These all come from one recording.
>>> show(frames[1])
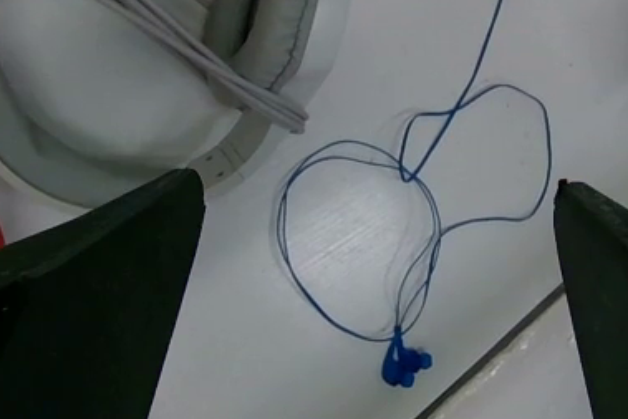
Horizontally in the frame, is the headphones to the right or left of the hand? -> left
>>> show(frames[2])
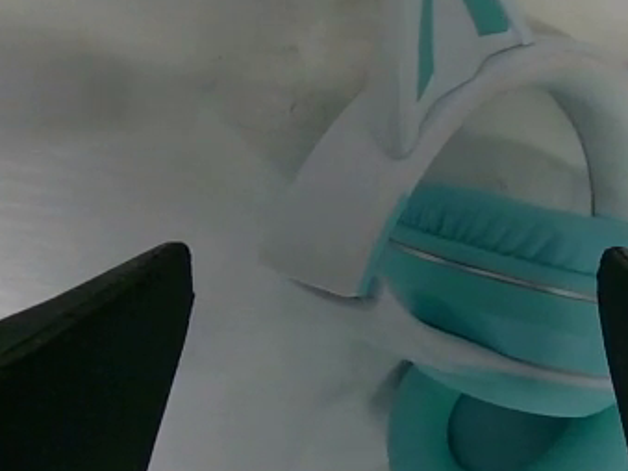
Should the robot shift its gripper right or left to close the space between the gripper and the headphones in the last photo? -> right
